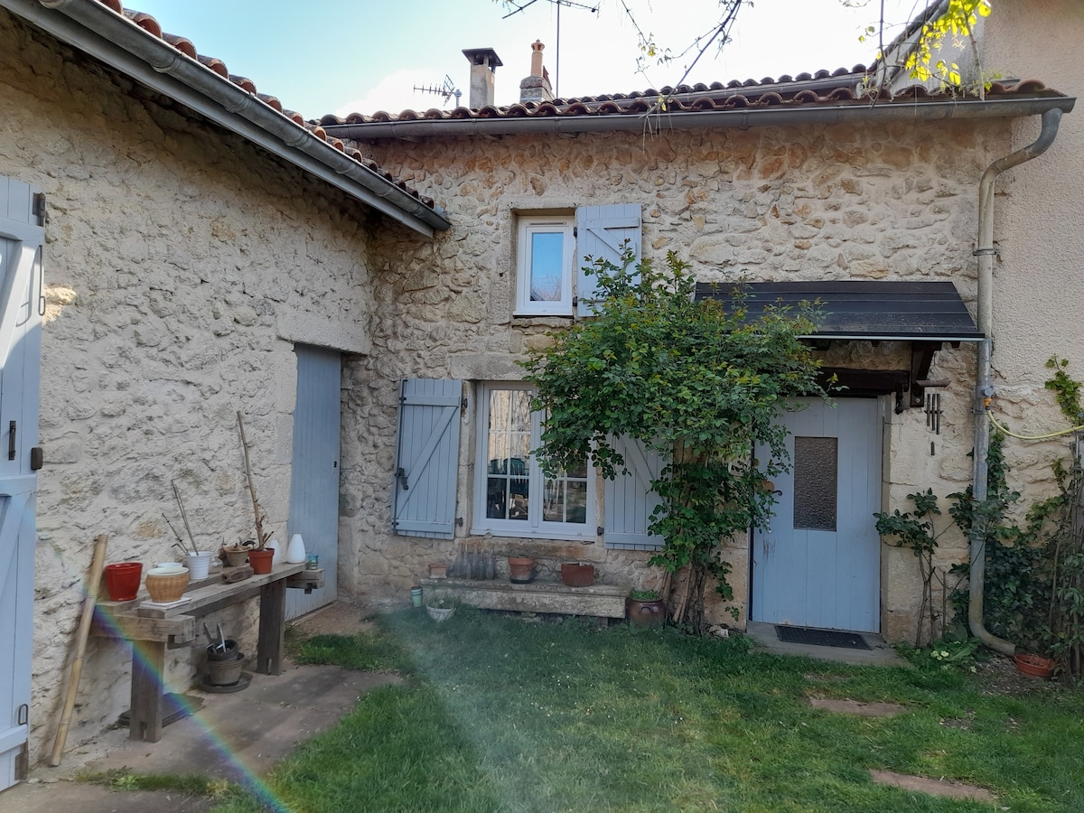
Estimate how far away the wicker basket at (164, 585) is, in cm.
328.5
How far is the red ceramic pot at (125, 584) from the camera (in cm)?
326.6
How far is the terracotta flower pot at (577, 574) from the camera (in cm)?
530.9
